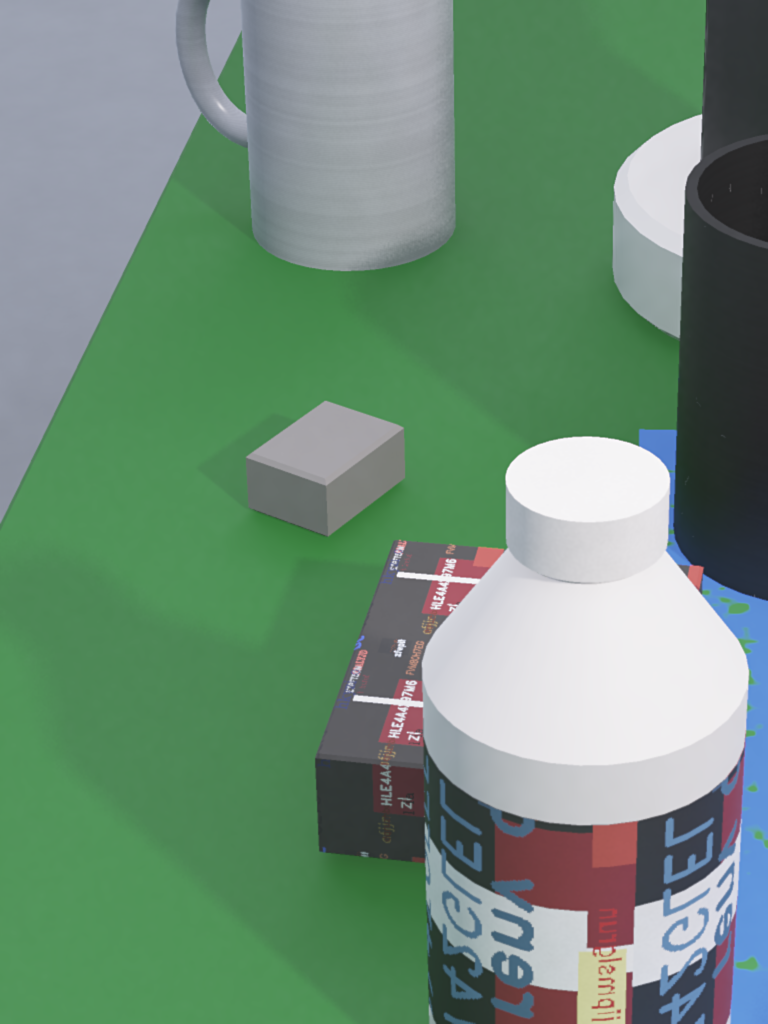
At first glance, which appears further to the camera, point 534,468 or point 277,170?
point 277,170

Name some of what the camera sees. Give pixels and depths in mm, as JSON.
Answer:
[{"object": "bottle", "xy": [583, 763], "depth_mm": 529}]

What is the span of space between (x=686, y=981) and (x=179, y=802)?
0.161m

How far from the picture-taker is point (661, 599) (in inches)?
21.05

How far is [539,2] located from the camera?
3.597ft

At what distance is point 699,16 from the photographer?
1081 mm

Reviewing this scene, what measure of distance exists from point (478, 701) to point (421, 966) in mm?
114

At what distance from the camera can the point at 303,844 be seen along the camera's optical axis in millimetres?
668

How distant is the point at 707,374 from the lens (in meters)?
0.727

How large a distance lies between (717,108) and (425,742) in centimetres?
34.9

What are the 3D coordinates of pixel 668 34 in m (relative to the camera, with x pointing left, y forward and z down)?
(-0.105, 1.067, -0.176)

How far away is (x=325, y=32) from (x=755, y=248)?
21.9 centimetres

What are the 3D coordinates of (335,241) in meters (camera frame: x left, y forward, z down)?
(0.015, 0.907, -0.085)

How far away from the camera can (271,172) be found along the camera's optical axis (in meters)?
0.906

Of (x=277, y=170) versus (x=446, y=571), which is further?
(x=277, y=170)

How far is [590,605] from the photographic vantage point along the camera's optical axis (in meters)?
0.529

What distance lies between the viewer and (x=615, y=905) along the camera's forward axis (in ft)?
1.792

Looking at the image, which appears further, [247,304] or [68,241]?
[68,241]
